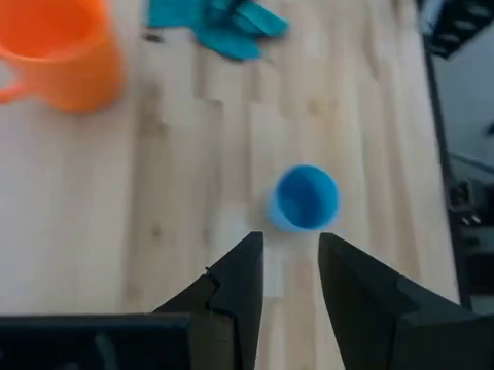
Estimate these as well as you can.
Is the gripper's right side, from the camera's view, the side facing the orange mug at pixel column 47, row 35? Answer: No.
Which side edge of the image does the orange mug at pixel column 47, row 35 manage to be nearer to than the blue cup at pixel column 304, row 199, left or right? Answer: Left.
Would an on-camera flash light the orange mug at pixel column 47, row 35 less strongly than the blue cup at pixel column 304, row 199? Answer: No.
